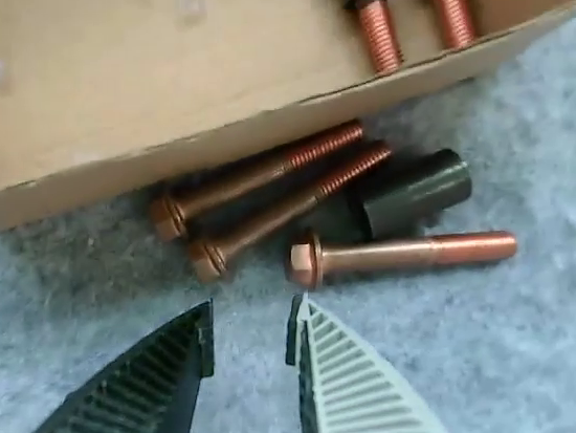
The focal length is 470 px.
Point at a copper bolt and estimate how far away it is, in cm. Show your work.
Position in the image: (314, 260)
Endpoints: (289, 260), (494, 260)
Apparent size = 494 - 289 = 205 px
Real size ~ 6.9 cm
Distance from the camera = focal length * real size / apparent size = 470 * 6.9 / 205 = 15.8 cm
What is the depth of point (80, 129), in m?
0.158
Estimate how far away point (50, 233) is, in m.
0.160
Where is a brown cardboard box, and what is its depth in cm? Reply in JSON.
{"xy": [53, 103], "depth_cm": 15.8}
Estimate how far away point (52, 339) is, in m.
0.160
